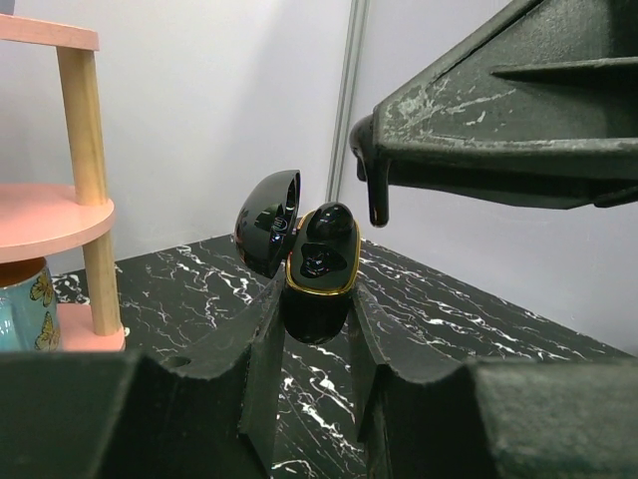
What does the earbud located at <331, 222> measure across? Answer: Around 15mm across.
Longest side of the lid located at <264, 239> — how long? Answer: close to 33mm
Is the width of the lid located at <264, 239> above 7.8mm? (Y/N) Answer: Y
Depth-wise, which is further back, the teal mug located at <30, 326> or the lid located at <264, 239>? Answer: the teal mug
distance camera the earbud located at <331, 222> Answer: The earbud located at <331, 222> sits about 133mm away.
